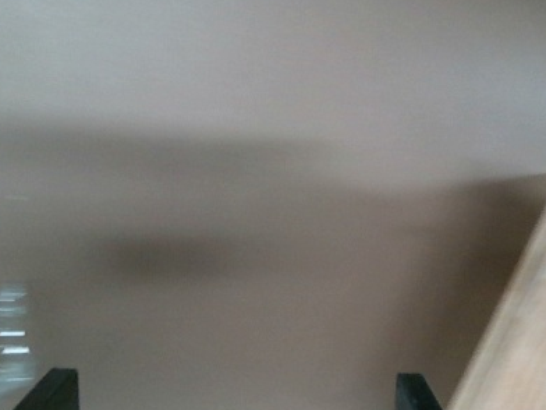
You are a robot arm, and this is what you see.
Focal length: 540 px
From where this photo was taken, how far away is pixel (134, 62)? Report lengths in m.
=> 0.403
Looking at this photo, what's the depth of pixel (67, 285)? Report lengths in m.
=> 0.426
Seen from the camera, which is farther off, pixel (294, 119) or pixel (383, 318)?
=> pixel (383, 318)
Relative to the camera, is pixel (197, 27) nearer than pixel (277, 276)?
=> Yes
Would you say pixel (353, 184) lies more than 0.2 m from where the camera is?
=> Yes
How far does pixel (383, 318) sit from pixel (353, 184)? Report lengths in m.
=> 0.143
